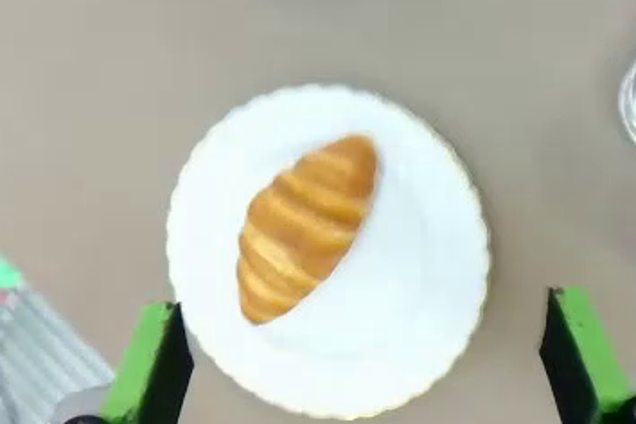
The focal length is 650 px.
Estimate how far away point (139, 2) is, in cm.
47.6
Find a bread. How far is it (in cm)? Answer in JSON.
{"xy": [304, 205], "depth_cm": 40.1}
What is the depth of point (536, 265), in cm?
39.1
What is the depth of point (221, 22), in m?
0.46
